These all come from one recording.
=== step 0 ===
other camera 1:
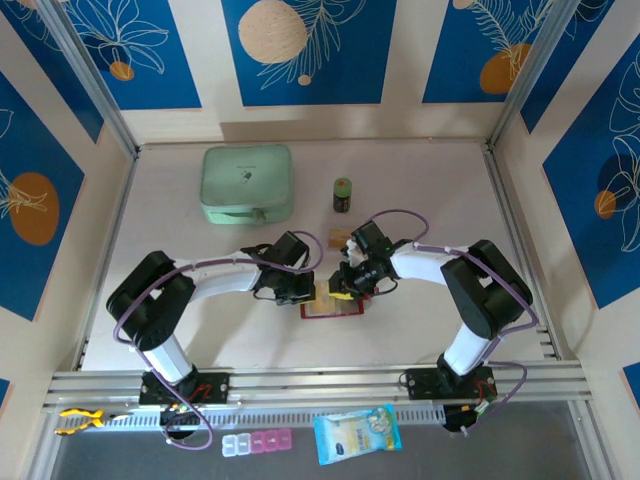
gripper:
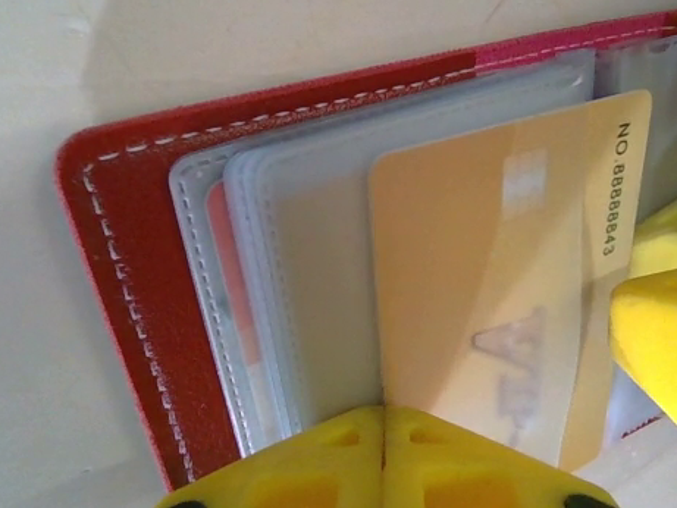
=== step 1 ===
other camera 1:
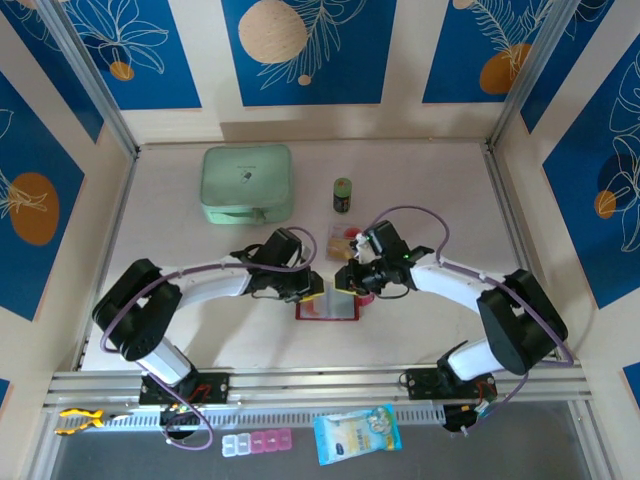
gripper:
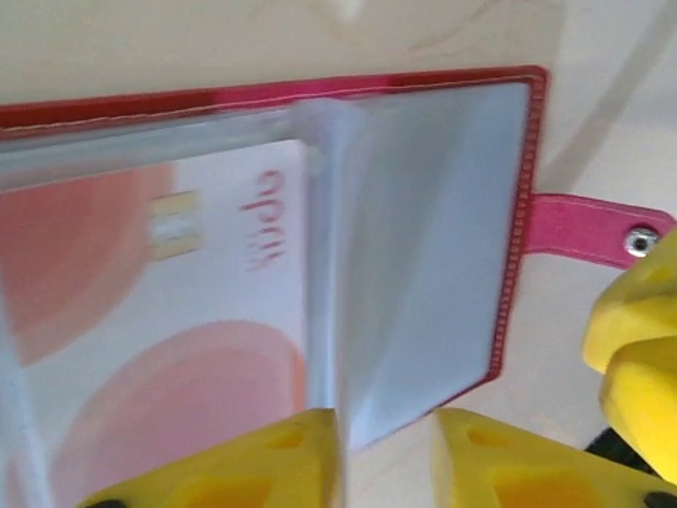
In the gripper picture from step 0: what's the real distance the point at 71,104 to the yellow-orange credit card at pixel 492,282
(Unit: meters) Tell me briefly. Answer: Roughly 0.066 m in a straight line.
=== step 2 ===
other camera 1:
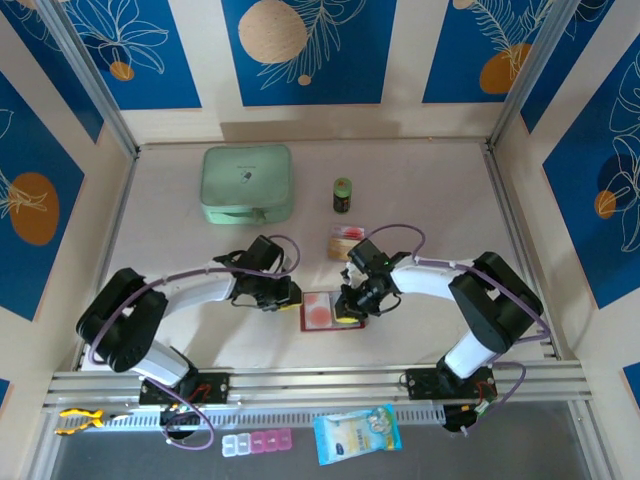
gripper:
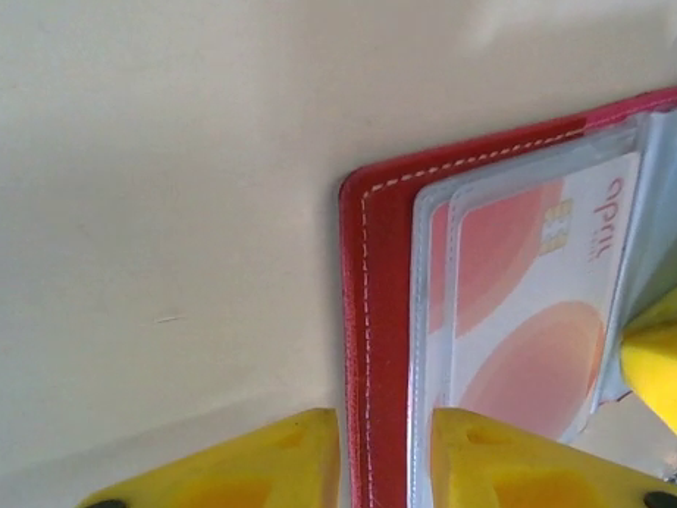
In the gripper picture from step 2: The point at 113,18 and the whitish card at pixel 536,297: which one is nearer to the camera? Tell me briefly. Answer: The point at 113,18, I think.
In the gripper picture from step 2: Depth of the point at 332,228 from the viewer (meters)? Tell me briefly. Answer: I'd estimate 0.099 m.
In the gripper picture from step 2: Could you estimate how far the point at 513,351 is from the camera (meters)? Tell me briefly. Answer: Approximately 0.133 m.
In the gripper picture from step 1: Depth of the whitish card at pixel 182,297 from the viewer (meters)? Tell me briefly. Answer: Maybe 0.107 m.
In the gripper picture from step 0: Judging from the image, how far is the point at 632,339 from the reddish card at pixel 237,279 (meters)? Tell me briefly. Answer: Approximately 0.065 m.
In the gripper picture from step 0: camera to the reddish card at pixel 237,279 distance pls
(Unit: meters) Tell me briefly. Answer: 0.075 m.
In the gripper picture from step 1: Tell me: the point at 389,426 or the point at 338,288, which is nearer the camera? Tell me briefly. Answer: The point at 338,288 is closest.
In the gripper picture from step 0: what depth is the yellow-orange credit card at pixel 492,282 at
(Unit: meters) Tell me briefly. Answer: Approximately 0.094 m.
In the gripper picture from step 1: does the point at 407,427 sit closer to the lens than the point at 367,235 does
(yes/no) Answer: No
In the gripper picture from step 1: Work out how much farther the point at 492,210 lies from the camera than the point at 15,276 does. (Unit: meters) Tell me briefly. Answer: Looks like 0.073 m.
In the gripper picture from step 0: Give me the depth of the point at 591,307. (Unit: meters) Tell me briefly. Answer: Maybe 0.109 m.
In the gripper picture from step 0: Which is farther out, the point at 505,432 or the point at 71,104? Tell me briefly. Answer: The farther one is the point at 505,432.
